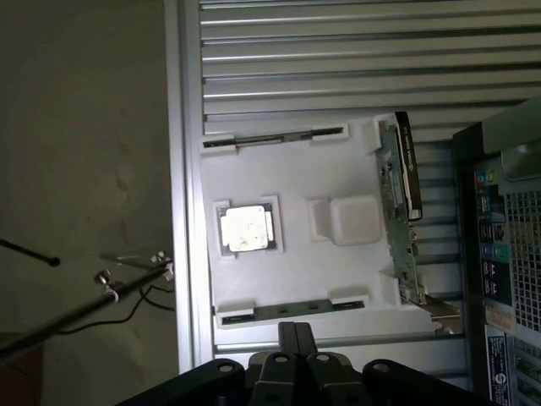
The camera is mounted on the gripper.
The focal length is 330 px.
camera range to pixel (130, 352):
47 in
camera range to pixel (339, 22):
14 in
camera range to pixel (202, 117):
14 in
camera range to pixel (144, 249):
48 in
camera range to pixel (150, 233):
48 in
